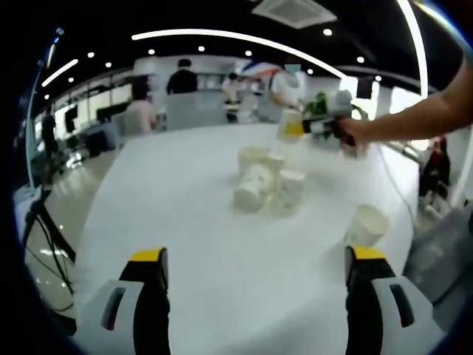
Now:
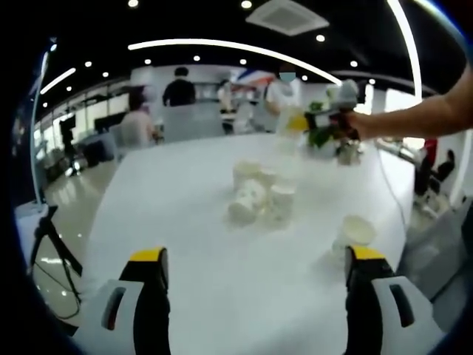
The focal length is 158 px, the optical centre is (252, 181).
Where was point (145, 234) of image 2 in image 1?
[143, 220]
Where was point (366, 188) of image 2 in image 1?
[373, 181]
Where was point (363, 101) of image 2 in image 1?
[369, 97]
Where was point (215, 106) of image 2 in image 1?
[218, 95]
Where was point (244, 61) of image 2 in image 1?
[250, 53]
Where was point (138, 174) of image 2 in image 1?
[139, 160]
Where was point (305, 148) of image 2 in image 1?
[310, 139]
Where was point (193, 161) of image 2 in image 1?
[196, 148]
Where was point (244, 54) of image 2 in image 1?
[249, 45]
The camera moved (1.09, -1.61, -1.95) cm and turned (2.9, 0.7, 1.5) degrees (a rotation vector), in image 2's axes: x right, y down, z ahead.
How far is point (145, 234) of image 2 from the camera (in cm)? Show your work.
Match in image 1: (143, 220)
Lens distortion: too large to triangulate
Depth ≈ 26.9 cm
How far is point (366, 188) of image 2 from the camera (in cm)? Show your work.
Match in image 1: (373, 181)
Lens distortion: too large to triangulate
Depth ≈ 51.1 cm
